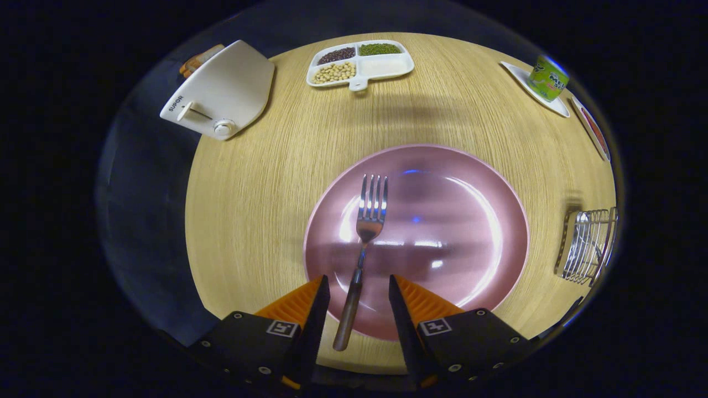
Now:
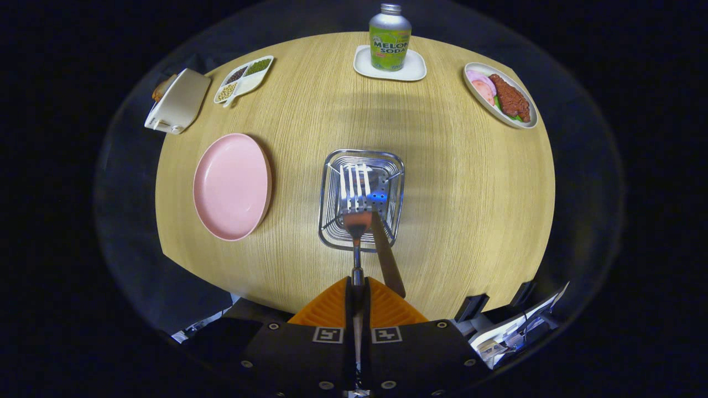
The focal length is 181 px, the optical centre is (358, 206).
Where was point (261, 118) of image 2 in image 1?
[451, 126]
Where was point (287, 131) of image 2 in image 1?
[507, 159]
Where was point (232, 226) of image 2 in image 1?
hidden
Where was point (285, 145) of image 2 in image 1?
[511, 182]
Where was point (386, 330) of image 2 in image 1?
on the gripper
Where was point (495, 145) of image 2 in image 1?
out of view
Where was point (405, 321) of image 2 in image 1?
on the gripper
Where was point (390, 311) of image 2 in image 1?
on the gripper
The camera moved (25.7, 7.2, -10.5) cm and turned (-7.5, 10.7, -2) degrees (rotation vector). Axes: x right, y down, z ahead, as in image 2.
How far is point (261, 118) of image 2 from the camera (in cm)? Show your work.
Match in image 1: (451, 126)
Lens distortion: too large to triangulate
Depth by eye ≈ 26.8 cm
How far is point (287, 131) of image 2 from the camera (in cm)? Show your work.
Match in image 1: (507, 159)
Lens distortion: too large to triangulate
Depth by eye ≈ 26.6 cm
